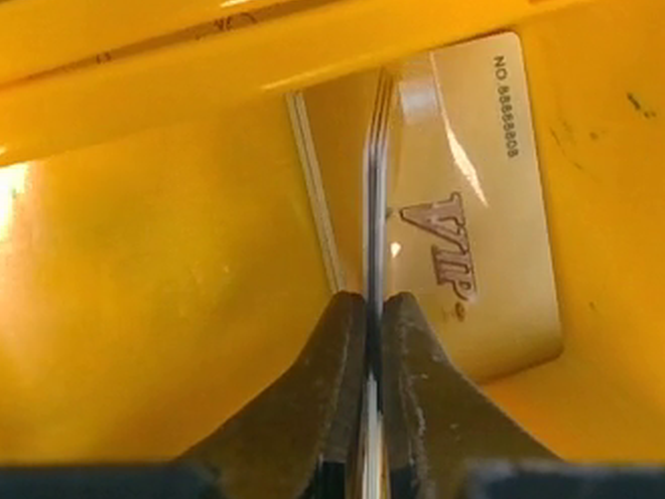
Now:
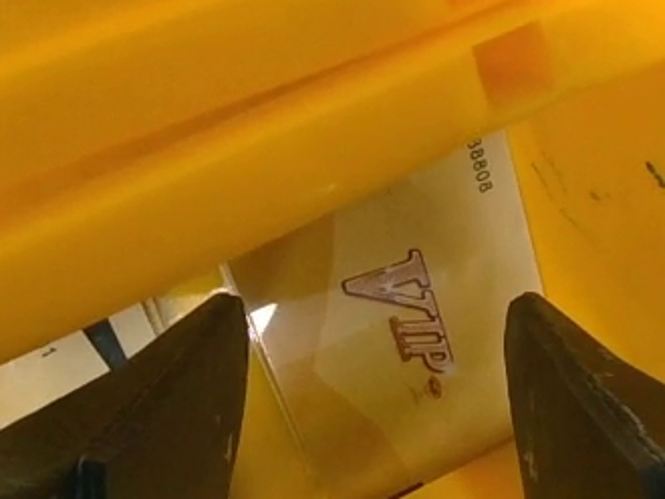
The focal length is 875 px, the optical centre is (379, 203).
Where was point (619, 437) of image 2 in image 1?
on the gripper
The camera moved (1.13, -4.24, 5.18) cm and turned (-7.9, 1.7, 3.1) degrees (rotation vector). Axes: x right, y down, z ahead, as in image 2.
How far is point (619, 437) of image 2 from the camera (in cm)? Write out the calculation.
In image 1: it moves with the camera, so can't triangulate
Estimated depth ≈ 8.4 cm
